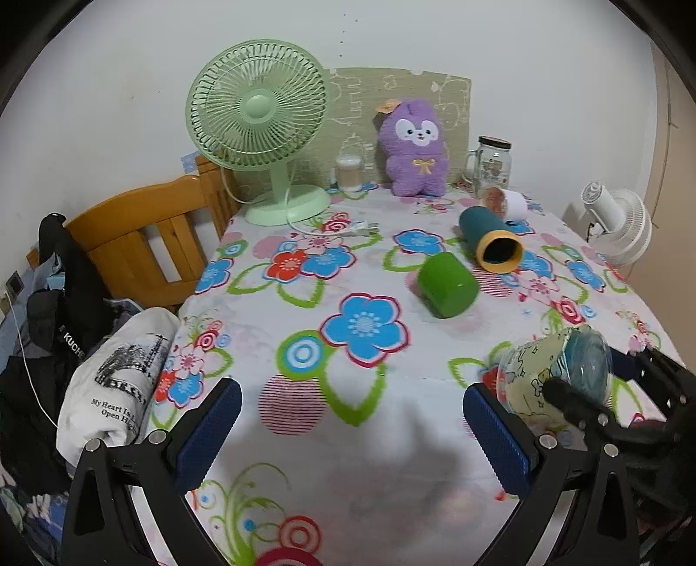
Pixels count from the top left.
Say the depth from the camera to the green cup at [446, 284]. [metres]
Approximately 0.238 m.
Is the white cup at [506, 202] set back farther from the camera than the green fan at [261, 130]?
yep
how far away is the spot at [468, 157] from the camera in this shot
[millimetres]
Roughly 549 mm.
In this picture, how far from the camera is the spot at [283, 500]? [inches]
Looks like 5.7 in.
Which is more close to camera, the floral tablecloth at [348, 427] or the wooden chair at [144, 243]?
The floral tablecloth is nearer the lens.
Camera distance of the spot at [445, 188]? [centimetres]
About 51.2 cm.
